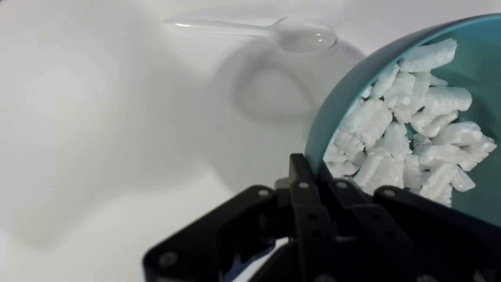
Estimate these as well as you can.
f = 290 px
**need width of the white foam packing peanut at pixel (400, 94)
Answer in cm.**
1.6 cm

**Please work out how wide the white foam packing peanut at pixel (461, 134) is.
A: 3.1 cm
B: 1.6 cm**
B

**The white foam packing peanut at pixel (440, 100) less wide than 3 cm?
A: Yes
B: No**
A

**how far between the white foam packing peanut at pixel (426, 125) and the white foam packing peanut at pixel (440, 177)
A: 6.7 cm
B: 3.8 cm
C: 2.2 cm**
B

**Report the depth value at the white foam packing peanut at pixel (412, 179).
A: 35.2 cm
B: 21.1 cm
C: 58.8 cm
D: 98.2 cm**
B

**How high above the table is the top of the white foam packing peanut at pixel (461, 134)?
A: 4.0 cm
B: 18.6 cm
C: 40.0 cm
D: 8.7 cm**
D

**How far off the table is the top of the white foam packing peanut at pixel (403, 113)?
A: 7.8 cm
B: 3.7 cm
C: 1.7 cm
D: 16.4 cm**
A

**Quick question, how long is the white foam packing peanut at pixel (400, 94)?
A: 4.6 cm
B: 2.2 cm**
B

